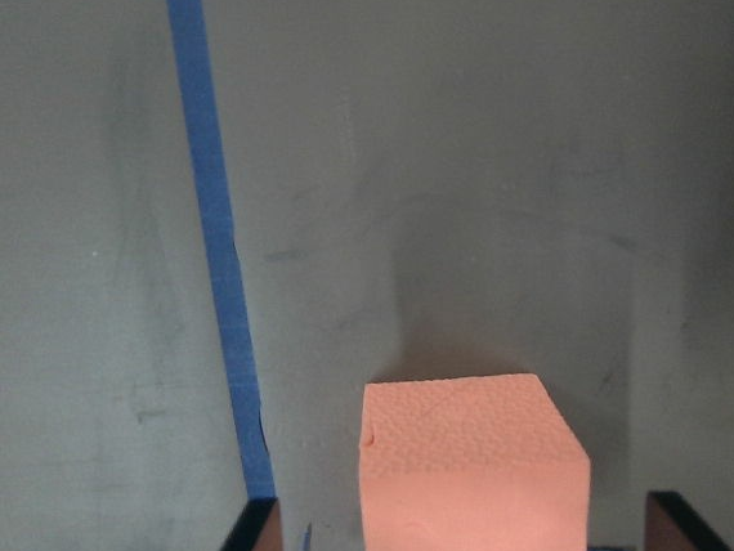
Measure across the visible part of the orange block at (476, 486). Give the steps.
Actual size ≈ 5.8 cm
Edges: (359, 486), (589, 486)
Size in pixels = 589 − 359 = 230 px
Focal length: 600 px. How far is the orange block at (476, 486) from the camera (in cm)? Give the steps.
Depth = focal length × actual size / size in pixels = 600 × 5.8 / 230 = 15.1 cm
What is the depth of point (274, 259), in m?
0.194
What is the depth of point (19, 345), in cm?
19.7
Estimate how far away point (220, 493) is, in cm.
21.3
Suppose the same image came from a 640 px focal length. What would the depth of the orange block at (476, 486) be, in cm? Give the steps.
Depth = focal length × actual size / size in pixels = 640 × 5.8 / 230 = 16.1 cm
